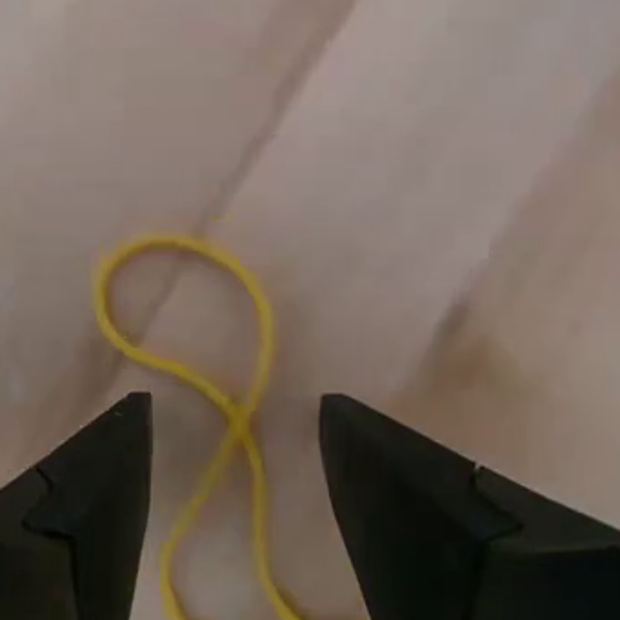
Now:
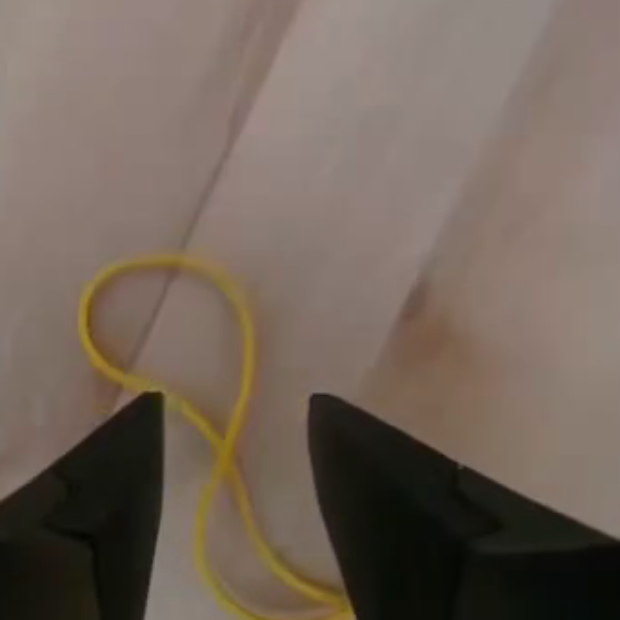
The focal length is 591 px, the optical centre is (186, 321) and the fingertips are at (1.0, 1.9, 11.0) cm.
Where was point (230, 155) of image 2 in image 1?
[270, 135]
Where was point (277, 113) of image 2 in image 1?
[327, 95]
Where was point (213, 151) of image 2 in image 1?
[253, 126]
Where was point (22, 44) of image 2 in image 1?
out of view
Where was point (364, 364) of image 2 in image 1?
[393, 378]
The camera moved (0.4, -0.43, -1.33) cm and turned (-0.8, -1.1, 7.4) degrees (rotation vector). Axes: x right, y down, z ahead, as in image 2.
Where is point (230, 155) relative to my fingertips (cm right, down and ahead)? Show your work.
Same point in image 1: (270, 135)
Lens distortion: small
Corrected for the turn = (270, 135) rotated by (0.8, 1.1, -7.4) degrees = (257, 115)
Shift in y = 115 - 155 = -40 px
Pixels from centre = 115 - 321 = -206 px
Depth = (focal length × move down - pixels from centre × move ahead) / shift = (591 × (-0.43) - (-206) × (-1.33)) / (-40) = (-254.13 - 273.98) / (-40) = -528.11 / (-40) = 13.2 cm
Right of the camera = (x - centre x) × depth / focal length = (230 - 186) × 13.2 / 591 = 1.0 cm
Down from the camera = (y - centre y) × depth / focal length = (155 - 321) × 13.2 / 591 = -3.7 cm
Offset = (right, down, depth) - fingertips = (1.0, -3.7, 13.2) - (1.0, 1.9, 11.0) = (0.0, -5.6, 2.2) cm
Would the fingertips close on that exact spot? no
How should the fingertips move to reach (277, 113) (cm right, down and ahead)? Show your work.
Same point in image 1: (327, 95)
Lens distortion: small
Corrected for the turn = (327, 95) rotated by (0.8, 1.1, -7.4) degrees = (309, 67)
Shift in y = 67 - 113 = -46 px
Pixels from centre = 67 - 321 = -254 px
Depth = (focal length × move down - pixels from centre × move ahead) / shift = (591 × (-0.43) - (-254) × (-1.33)) / (-46) = (-254.13 - 337.82) / (-46) = -591.95 / (-46) = 12.9 cm
Right of the camera = (x - centre x) × depth / focal length = (277 - 186) × 12.9 / 591 = 2.0 cm
Down from the camera = (y - centre y) × depth / focal length = (113 - 321) × 12.9 / 591 = -4.5 cm
Offset = (right, down, depth) - fingertips = (2.0, -4.5, 12.9) - (1.0, 1.9, 11.0) = (1.0, -6.4, 1.9) cm
Would the fingertips close on that exact spot? no
